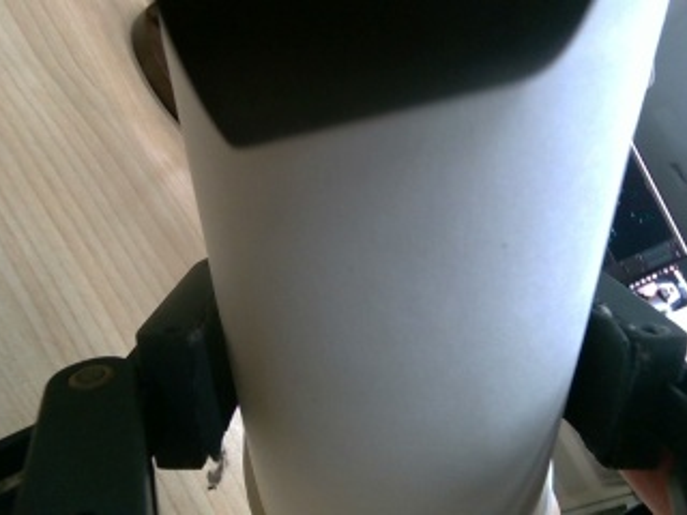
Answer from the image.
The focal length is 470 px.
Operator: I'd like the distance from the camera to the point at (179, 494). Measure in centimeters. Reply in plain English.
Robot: 14.1 centimeters from the camera.
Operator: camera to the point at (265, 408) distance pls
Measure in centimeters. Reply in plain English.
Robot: I'd estimate 6.9 centimeters.
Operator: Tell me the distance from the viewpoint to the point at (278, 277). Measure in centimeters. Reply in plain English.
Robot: About 5.5 centimeters.
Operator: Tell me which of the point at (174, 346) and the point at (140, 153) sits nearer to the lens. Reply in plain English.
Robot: The point at (174, 346), by the look of it.
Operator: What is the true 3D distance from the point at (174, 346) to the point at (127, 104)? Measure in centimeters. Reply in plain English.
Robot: I'd say 18.5 centimeters.
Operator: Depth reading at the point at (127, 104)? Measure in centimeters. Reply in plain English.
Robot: It's roughly 21.4 centimeters from the lens.
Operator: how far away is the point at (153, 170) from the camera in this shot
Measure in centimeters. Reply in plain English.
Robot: That's 20.6 centimeters.
